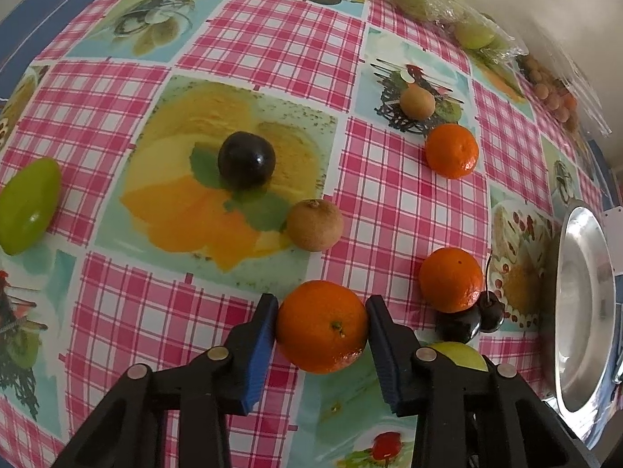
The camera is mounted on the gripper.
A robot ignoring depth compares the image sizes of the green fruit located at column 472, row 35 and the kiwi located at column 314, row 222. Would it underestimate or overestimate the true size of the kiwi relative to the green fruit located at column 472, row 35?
overestimate

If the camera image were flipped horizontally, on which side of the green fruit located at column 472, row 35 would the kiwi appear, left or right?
right

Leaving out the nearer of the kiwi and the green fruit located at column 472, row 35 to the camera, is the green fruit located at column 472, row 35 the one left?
yes

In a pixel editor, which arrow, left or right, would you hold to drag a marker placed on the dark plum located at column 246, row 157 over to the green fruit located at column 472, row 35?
right

